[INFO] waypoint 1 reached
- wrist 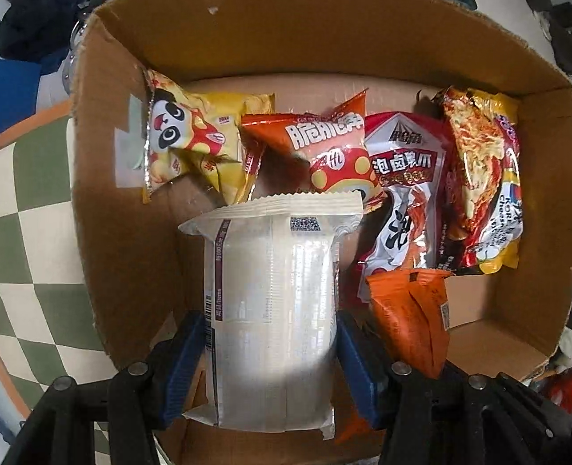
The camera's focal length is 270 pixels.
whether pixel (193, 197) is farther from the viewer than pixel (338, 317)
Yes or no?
yes
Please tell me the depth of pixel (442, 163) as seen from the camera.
18.5cm
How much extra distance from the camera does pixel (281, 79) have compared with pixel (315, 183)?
3.3cm
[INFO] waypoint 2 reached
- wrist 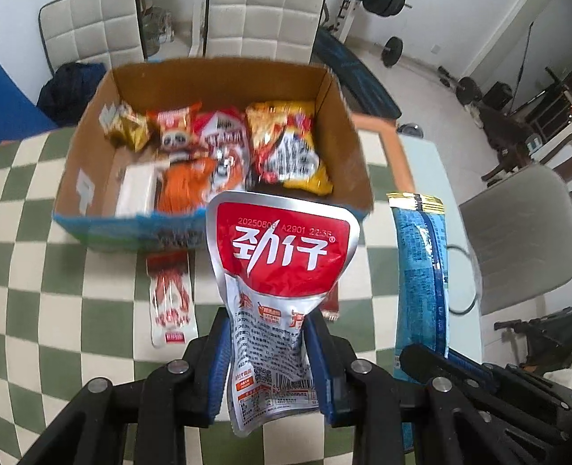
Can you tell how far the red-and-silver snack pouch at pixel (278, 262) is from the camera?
11.2cm
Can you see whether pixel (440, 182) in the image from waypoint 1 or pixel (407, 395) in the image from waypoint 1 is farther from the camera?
pixel (440, 182) in the image from waypoint 1
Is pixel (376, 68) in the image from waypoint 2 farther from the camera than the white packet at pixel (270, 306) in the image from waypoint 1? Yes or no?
yes
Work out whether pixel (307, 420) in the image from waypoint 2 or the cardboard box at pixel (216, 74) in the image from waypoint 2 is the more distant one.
the cardboard box at pixel (216, 74) in the image from waypoint 2
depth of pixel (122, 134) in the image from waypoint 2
33.8cm
